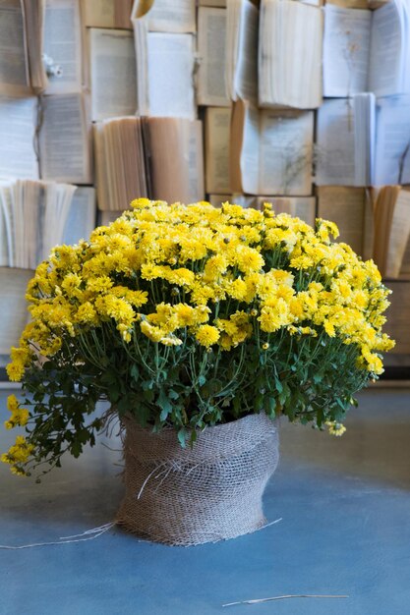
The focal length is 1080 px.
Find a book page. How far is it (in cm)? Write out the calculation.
Position in the image: (211, 57)
Opposite edges: (211, 8), (211, 104)
Apparent span = 104 - 8 = 96 px
Real span ≈ 19.9 cm
Depth = focal length · real span / apparent span = 1080 · 19.9 / 96 = 223.9 cm
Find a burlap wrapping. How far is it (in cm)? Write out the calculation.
Position in the image: (198, 480)
Opposite edges: (121, 504), (278, 455)
Apparent span = √((278 - 121)² + (504 - 455)²) = 164 px
Real span ≈ 23.9 cm
Depth = focal length · real span / apparent span = 1080 · 23.9 / 164 = 157.4 cm
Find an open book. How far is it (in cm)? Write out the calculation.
Position in the image: (147, 160)
Opposite edges: (95, 164), (202, 157)
Apparent span = √((202 - 95)² + (164 - 157)²) = 107 px
Real span ≈ 21.4 cm
Depth = focal length · real span / apparent span = 1080 · 21.4 / 107 = 216.0 cm
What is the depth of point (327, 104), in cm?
224.8
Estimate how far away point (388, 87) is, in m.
2.21
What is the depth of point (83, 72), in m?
2.21
